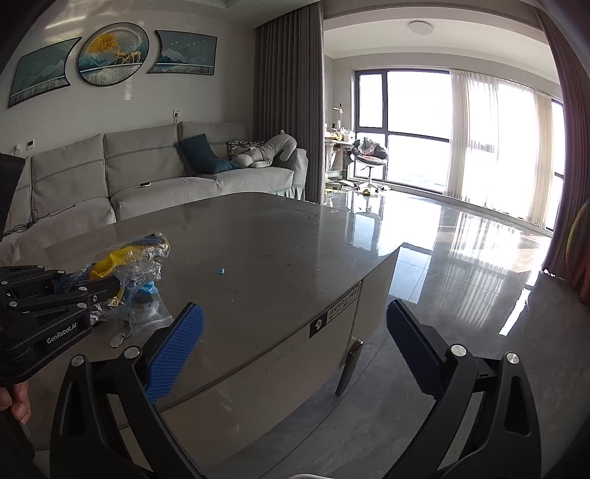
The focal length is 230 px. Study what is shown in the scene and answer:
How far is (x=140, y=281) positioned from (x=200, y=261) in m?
0.189

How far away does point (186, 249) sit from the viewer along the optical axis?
396 millimetres

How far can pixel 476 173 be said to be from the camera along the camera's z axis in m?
2.406

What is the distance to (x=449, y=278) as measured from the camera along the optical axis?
103.6 centimetres

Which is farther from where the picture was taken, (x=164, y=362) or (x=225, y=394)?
(x=225, y=394)

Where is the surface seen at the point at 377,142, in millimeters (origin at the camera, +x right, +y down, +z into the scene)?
(1269, -1532, 3071)

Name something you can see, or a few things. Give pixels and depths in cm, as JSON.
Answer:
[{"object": "pale sofa", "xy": [158, 176], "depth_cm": 153.5}, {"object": "bag", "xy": [129, 258], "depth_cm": 16.3}, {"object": "tiled floor", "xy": [460, 265], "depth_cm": 116.8}]

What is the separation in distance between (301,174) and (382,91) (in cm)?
257.6

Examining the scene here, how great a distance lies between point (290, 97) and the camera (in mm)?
2033

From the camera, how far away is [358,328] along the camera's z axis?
401 mm

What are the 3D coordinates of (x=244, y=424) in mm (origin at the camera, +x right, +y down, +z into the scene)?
(-67, 244, 225)

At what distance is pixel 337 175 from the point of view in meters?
3.582

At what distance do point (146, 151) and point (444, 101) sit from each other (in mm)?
3887

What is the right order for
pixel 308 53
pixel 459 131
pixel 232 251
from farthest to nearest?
pixel 459 131, pixel 308 53, pixel 232 251

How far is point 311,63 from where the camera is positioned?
1.740 m

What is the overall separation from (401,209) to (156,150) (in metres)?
2.514

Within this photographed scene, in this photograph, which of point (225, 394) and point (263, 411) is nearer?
point (225, 394)

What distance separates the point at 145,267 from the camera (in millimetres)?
174
